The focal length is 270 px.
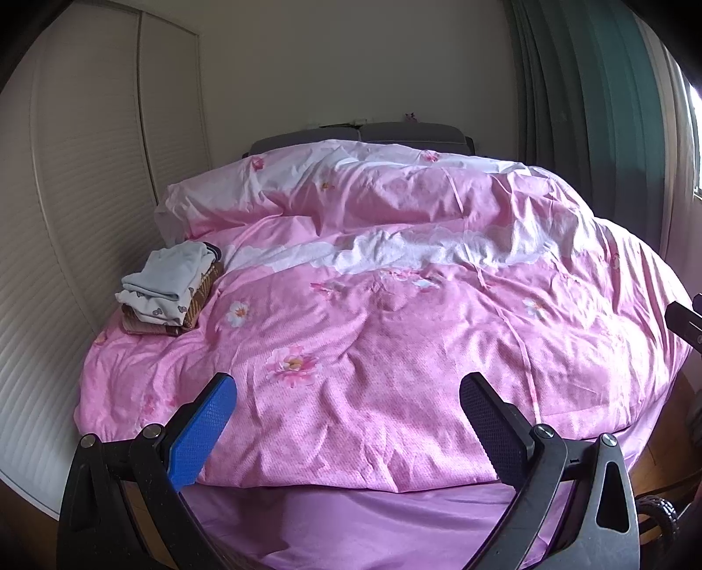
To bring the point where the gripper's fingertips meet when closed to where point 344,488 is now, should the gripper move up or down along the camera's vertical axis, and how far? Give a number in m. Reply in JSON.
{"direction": "down", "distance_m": 0.188}

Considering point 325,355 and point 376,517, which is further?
point 325,355

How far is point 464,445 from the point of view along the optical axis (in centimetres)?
28.8

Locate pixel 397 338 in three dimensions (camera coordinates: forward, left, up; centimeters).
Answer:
(40.0, -7.6, -6.2)

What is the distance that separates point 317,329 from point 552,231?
2.110ft

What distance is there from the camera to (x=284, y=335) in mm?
426

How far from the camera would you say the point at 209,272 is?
595mm

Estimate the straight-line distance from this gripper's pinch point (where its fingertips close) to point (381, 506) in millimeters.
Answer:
240

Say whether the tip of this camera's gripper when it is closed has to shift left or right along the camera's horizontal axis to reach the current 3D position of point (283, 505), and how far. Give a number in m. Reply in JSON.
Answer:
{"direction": "left", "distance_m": 0.076}

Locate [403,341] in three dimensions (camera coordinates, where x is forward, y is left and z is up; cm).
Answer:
(39.4, -8.3, -6.5)

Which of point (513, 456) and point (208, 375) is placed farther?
point (208, 375)

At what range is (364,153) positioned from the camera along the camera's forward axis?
78.0cm

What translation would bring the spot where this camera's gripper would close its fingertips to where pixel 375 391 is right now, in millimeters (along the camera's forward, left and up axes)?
(206, -37, -87)

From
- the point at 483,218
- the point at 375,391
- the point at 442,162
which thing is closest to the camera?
the point at 375,391

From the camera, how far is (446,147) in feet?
5.874

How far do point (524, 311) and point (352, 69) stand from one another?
2.349 metres

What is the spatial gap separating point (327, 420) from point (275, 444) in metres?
0.073

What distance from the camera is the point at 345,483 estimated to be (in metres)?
0.256

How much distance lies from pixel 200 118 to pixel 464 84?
2.385m

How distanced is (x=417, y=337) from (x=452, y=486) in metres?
0.226

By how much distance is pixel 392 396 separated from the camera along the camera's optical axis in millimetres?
330

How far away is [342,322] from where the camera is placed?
0.454 meters

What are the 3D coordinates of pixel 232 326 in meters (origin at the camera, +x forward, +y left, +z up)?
(0.474, 0.217, -0.054)

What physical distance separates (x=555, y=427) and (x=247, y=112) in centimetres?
270.1

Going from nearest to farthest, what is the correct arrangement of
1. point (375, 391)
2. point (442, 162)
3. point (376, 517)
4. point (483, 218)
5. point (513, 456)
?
point (513, 456) → point (376, 517) → point (375, 391) → point (483, 218) → point (442, 162)

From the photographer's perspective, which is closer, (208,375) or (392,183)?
(208,375)

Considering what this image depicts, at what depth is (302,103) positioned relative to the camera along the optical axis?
6.073 ft
